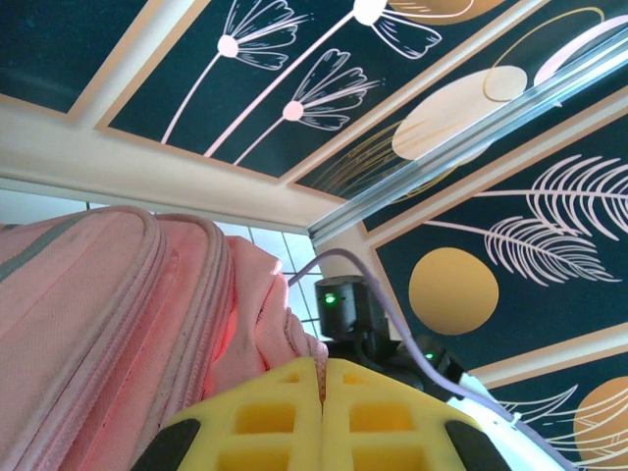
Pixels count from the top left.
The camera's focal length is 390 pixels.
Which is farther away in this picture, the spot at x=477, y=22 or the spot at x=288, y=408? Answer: the spot at x=477, y=22
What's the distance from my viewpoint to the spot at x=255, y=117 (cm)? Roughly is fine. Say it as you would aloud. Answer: fifty-two centimetres
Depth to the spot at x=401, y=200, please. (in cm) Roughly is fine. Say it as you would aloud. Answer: eighty-seven centimetres
